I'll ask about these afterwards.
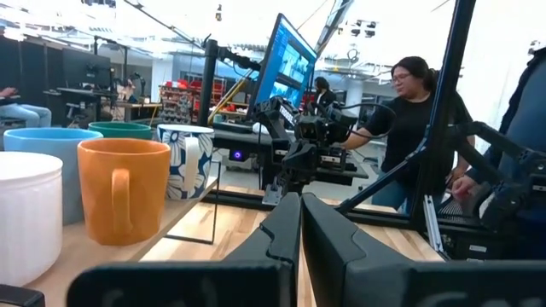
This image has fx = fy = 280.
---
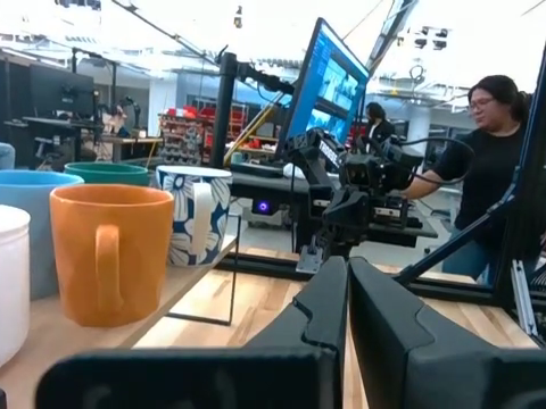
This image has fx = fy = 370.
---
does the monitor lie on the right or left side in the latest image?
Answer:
left
